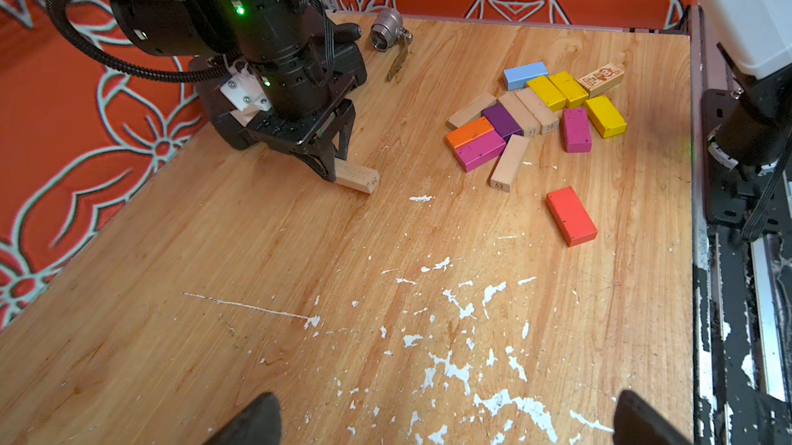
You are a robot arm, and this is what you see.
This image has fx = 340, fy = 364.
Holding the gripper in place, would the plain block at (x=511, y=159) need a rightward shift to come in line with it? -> no
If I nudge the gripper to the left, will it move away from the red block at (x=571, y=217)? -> yes
